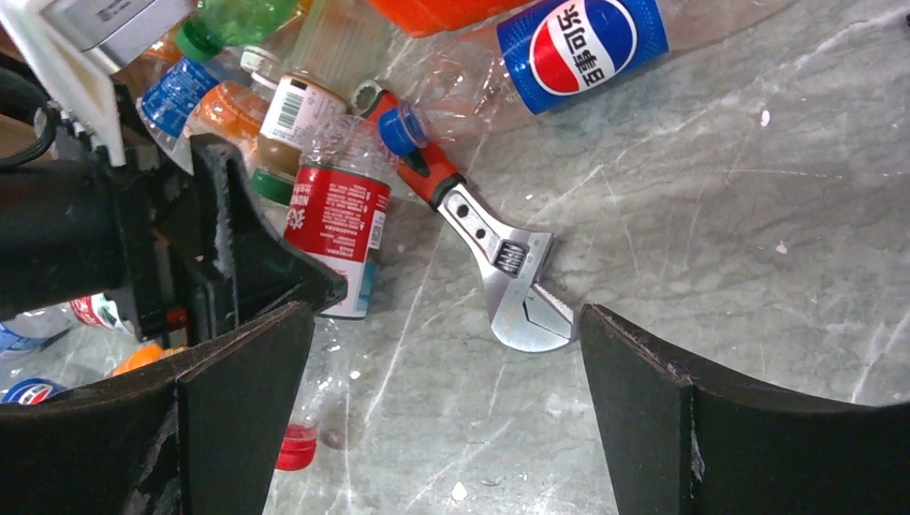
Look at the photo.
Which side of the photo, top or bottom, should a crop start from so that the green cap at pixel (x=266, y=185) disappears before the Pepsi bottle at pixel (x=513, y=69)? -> Bottom.
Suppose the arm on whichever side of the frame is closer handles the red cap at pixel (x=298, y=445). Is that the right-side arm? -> No.
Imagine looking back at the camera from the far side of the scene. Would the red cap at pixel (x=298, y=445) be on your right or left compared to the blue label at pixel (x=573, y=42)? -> Right.
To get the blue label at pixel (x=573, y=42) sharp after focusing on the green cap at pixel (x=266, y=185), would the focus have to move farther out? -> No.
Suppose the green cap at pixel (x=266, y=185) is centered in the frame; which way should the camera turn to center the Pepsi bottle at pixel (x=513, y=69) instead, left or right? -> Right.
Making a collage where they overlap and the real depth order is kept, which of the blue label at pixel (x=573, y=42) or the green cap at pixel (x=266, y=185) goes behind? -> The green cap.
